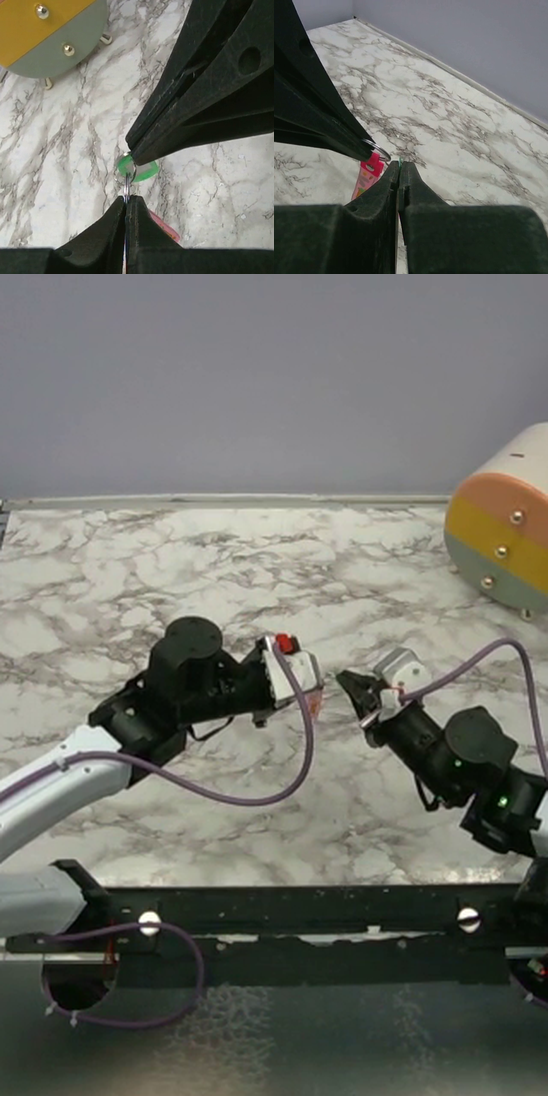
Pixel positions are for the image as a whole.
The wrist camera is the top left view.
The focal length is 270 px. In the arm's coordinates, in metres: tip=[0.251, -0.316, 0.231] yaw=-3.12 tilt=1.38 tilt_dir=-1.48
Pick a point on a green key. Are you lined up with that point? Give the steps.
Green key: pixel (142, 167)
Going straight down, the gripper lands at: (194, 263)
Error right in the picture ≈ 0.007 m (measured parallel to the ground, though from here the point appears left of the landing spot)
Error up in the picture ≈ 0.023 m
Picture right, in the arm's axes = (cos(yaw), sin(yaw)) = (cos(-3.12), sin(-3.12)) = (-1.000, -0.022)
Picture up, in the arm's axes = (-sin(yaw), cos(yaw)) = (0.022, -1.000)
Move = error right * picture right + error up * picture up = 0.007 * (-1.000, -0.022) + 0.023 * (0.022, -1.000) = (-0.006, -0.023) m
New position = tip + move = (0.251, -0.316) + (-0.006, -0.023) = (0.245, -0.339) m
Distance to move = sqrt((-0.006)^2 + (-0.023)^2) = 0.024 m
Lined up (within 0.02 m)? 0.024 >= 0.02, so no
